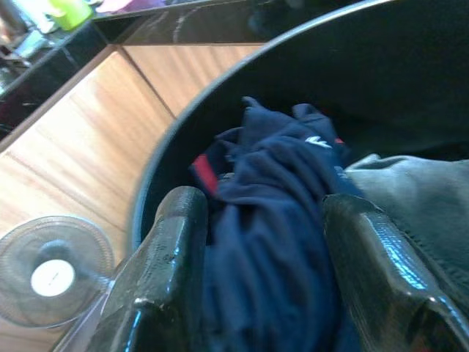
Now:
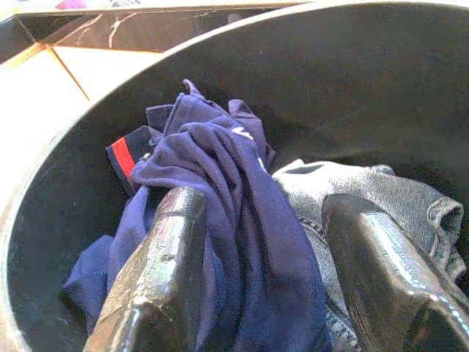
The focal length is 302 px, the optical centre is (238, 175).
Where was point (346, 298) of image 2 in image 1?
on the gripper
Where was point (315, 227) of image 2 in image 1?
hidden
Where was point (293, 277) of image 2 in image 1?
hidden
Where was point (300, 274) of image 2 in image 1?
hidden
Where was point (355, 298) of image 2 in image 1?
on the gripper
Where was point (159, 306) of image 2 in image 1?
on the gripper
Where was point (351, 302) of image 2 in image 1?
on the gripper
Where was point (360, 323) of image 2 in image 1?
on the gripper
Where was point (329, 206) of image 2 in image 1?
on the gripper
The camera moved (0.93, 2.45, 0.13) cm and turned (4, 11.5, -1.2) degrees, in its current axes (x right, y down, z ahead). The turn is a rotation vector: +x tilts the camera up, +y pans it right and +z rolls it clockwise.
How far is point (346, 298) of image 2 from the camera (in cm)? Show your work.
Match in image 1: it moves with the camera, so can't triangulate
Depth ≈ 8.4 cm
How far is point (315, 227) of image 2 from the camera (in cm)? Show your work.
Match in image 1: hidden, so can't triangulate
Depth ≈ 25.1 cm
